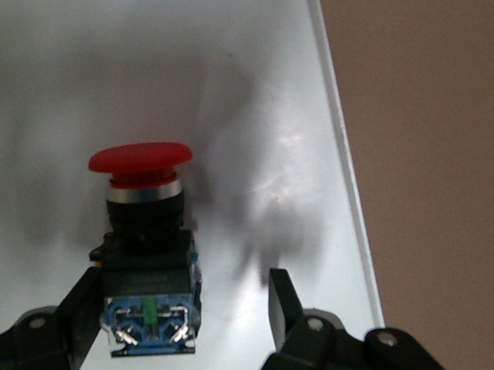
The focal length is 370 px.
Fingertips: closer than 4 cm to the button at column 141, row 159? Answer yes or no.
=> no
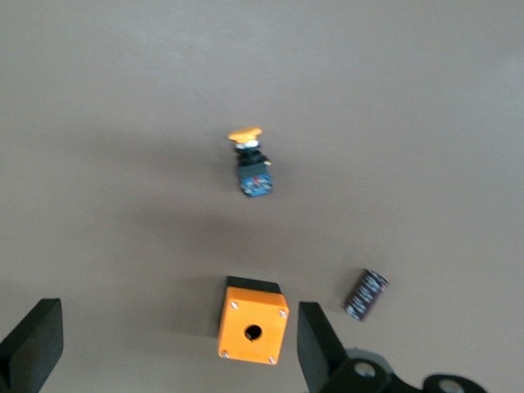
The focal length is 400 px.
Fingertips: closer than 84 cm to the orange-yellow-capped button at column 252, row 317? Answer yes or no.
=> yes
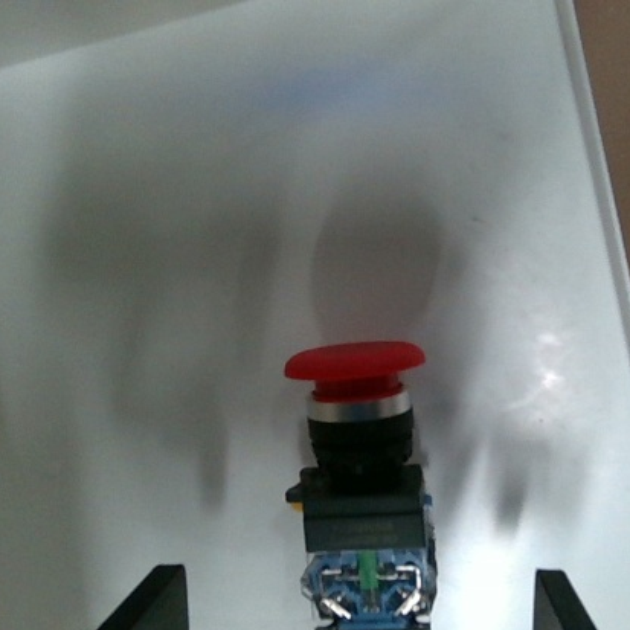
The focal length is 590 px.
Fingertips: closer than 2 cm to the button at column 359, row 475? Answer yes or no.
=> no
